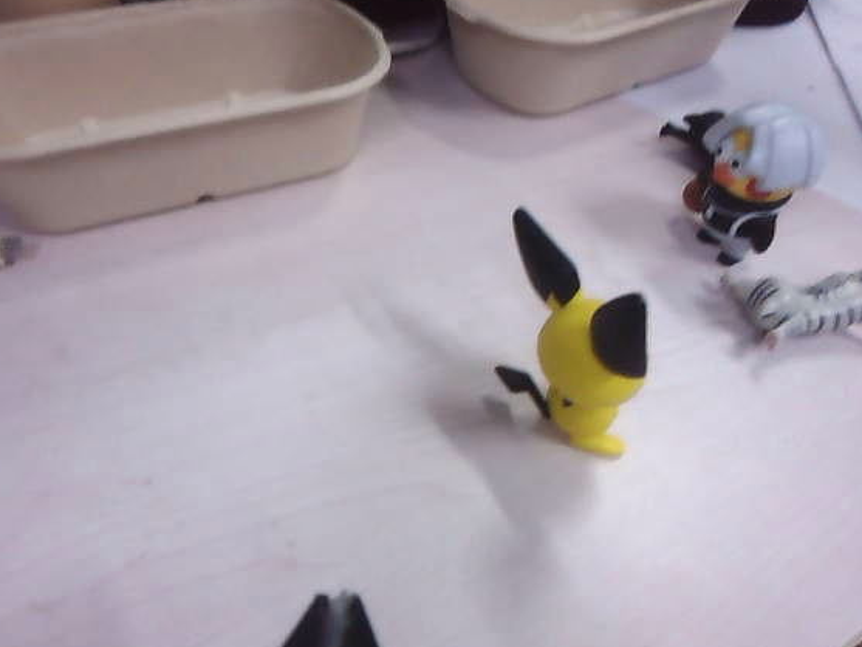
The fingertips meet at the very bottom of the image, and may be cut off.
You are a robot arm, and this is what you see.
Query: Is the tiny white-striped animal doll at <838, 304> right of the gripper or left of it?
Result: Right, no doubt.
Query: How far ahead of the fingertips is the tiny white-striped animal doll at <838, 304>, measured along the gripper's pointing direction?
Result: The tiny white-striped animal doll at <838, 304>: 16.4 centimeters.
